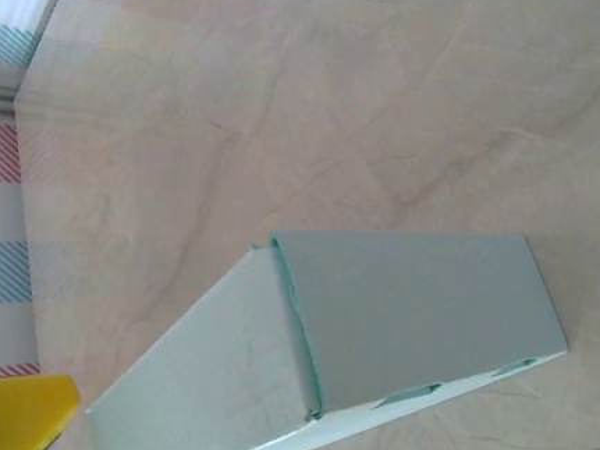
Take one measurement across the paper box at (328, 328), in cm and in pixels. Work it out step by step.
Physical span ≈ 17.1 cm
Endpoints: (89, 416), (531, 255)
Apparent span = √((531 - 89)² + (416 - 255)²) = 470 px
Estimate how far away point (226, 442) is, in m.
0.132
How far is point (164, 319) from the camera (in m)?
0.401
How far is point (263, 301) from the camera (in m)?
0.117
